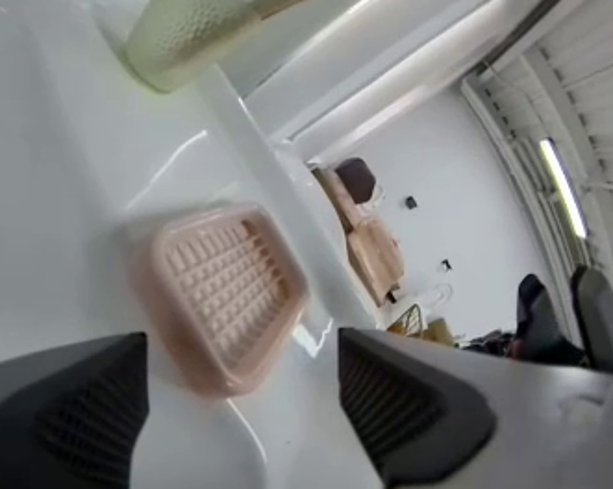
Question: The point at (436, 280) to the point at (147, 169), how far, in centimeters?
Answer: About 475.6 centimeters, straight-line.

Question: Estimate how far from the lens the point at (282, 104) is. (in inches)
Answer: It's about 40.2 inches away.

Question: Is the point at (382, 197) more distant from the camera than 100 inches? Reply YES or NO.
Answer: YES

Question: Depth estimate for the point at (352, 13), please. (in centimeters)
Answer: 85.0 centimeters, roughly.

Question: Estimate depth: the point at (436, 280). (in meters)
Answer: Depth: 4.357 meters.

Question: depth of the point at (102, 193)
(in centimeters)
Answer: It's 10.5 centimeters away.

